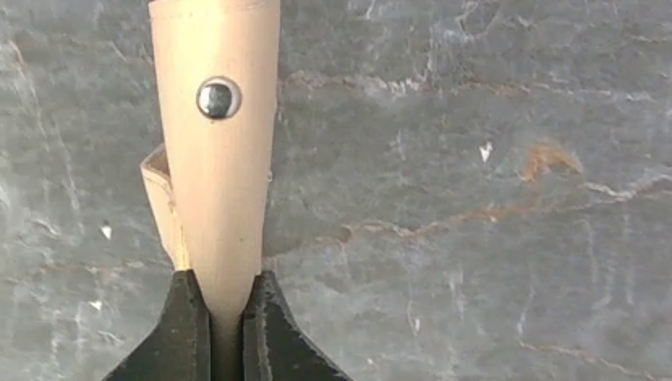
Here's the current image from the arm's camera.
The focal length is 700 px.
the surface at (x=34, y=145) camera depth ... 20.2 centimetres
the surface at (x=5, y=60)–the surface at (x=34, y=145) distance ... 2.6 centimetres
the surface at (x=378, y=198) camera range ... 22.9 centimetres
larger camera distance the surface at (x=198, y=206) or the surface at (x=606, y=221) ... The surface at (x=606, y=221)
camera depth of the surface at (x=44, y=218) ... 20.6 centimetres
